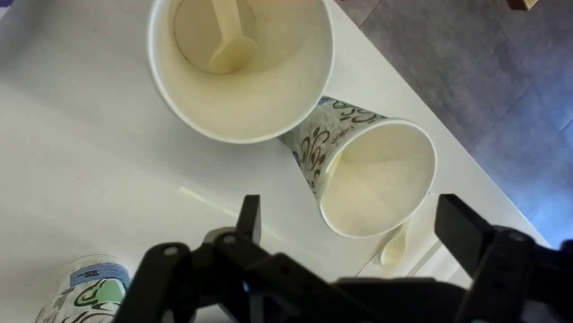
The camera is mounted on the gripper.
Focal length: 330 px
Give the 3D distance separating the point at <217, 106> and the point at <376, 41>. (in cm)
About 116.4 cm, straight-line.
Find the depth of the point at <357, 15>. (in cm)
The point at <357, 15> sits about 114.7 cm away.
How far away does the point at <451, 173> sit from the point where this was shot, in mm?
Somewhere near 399 mm.
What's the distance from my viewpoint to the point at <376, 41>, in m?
Somewhere near 1.216 m.
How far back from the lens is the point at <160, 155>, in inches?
Its depth is about 10.8 in.
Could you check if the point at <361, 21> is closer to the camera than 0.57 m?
nope
